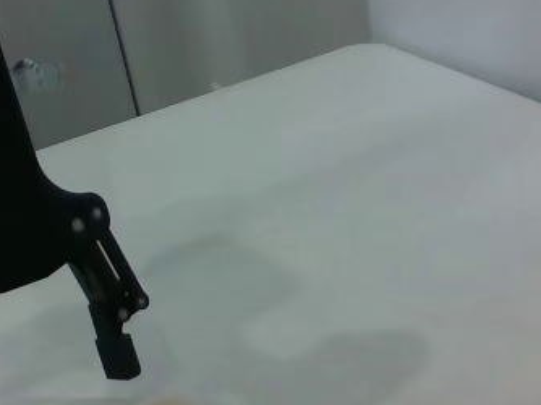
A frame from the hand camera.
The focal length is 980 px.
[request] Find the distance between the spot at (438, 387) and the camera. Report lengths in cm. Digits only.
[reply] 45.0
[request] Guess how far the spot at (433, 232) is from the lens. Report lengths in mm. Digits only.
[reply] 571
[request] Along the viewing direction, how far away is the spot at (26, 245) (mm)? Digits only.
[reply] 334
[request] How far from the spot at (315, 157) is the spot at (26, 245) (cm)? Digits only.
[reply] 36.7
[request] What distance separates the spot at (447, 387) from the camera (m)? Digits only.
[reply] 0.450
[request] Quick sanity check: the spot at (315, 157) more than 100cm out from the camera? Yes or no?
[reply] no
